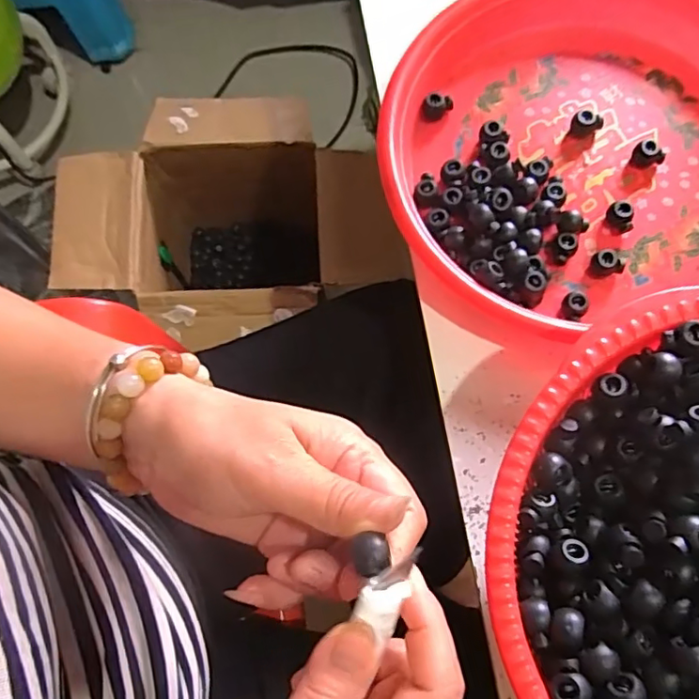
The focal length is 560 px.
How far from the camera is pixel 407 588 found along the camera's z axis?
17.5 centimetres

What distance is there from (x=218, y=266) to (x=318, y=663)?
725 millimetres

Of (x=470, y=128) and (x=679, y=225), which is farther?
(x=470, y=128)

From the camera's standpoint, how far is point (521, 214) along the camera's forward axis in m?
0.349

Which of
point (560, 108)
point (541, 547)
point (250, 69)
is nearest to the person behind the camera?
point (541, 547)

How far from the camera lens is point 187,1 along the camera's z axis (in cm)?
114.4

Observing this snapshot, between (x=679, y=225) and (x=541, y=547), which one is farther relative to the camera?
(x=679, y=225)

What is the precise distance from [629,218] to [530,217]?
0.200ft

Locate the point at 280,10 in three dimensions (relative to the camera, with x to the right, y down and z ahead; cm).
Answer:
(-11.5, -57.5, 110.2)

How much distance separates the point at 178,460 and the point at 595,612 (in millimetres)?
176

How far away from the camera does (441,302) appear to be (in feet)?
1.148

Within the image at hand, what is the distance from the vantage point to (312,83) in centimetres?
106.5

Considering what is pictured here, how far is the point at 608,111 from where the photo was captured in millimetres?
378

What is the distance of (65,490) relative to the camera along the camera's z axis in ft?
0.991

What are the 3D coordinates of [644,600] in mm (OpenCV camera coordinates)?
(115, 98, 200)

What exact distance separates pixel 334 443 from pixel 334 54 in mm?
973

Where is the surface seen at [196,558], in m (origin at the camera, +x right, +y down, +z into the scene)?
(-0.099, 0.138, 0.357)

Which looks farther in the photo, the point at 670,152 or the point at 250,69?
the point at 250,69

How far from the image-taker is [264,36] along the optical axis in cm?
113.5

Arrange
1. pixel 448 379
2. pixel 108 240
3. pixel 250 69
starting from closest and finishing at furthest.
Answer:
pixel 448 379 → pixel 108 240 → pixel 250 69

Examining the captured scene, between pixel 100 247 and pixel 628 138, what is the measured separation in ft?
1.779

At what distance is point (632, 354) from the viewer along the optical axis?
250 millimetres

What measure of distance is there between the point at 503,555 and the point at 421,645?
0.061 m
